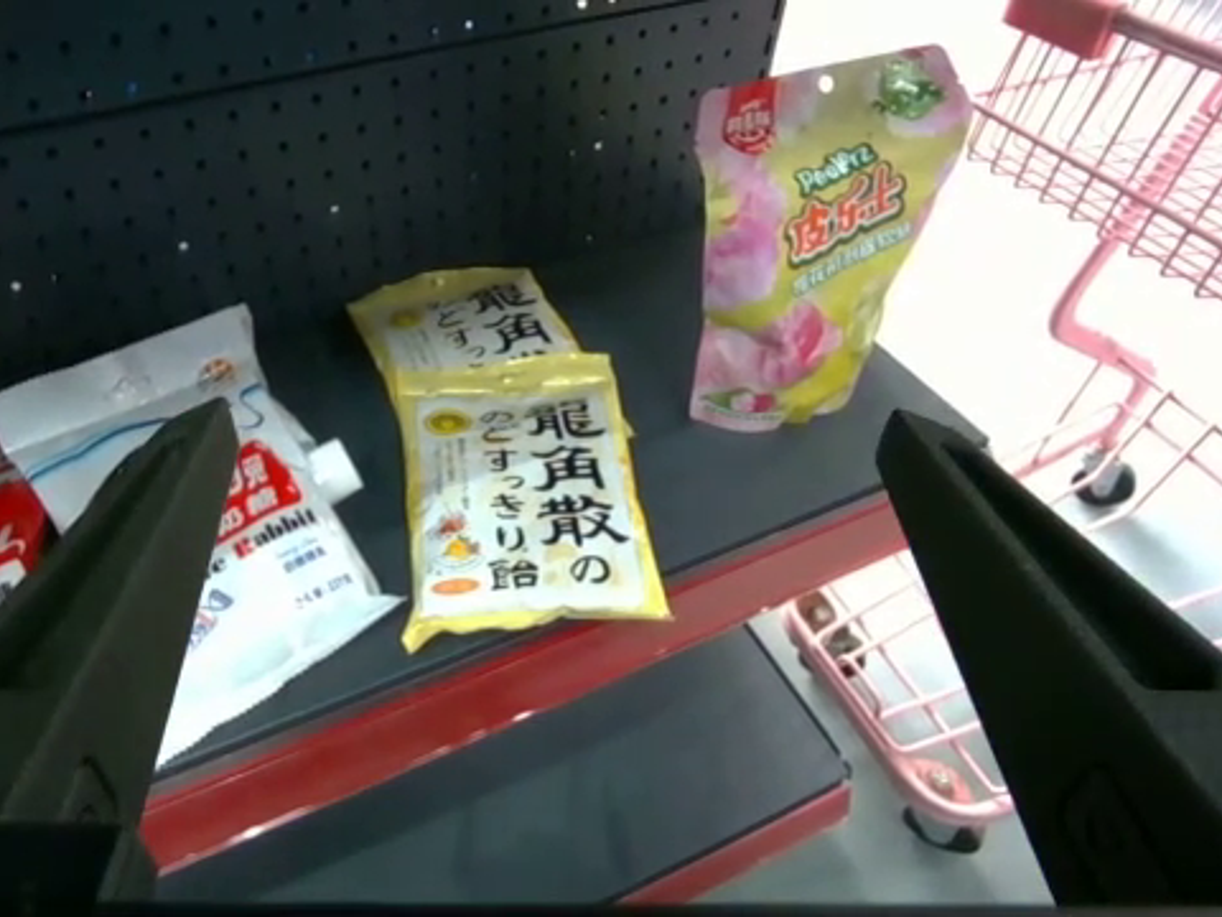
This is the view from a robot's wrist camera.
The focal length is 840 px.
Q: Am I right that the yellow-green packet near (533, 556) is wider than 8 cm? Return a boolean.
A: True
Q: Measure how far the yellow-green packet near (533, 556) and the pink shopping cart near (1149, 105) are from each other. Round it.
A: 42 cm.
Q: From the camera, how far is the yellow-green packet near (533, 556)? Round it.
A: 42 cm.
